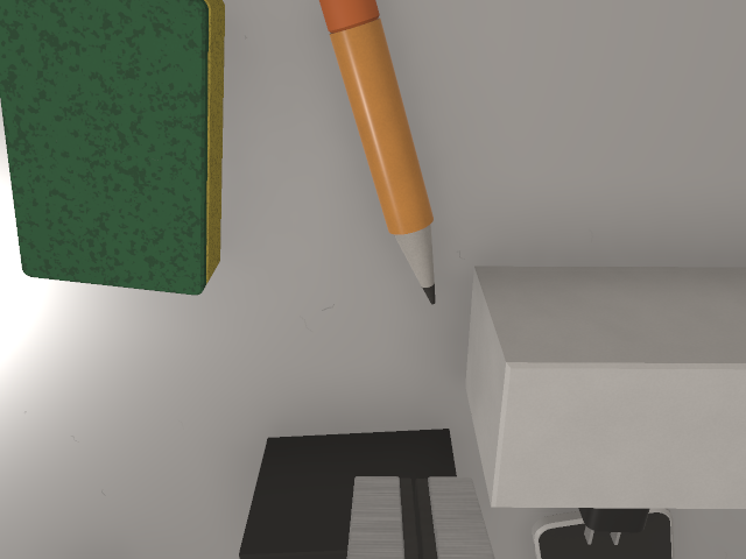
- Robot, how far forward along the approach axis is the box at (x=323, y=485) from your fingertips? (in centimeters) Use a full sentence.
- The along-axis distance from the fingertips to the box at (x=323, y=485) works out to 12.4 cm.
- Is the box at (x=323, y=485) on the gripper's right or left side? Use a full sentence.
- From the hand's current position, the box at (x=323, y=485) is to the left.
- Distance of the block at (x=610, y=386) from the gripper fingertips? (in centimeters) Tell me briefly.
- The block at (x=610, y=386) sits 10.8 cm from the gripper's fingertips.
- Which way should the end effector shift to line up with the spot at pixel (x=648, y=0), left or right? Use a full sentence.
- To line up with the spot at pixel (x=648, y=0), the gripper must shift right.
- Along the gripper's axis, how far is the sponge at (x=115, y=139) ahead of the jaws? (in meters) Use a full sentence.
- Ignoring sideways offset, the sponge at (x=115, y=139) is ahead of the fingertips along the gripper's pointing direction by 0.128 m.
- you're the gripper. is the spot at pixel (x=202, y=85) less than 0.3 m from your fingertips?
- Yes.
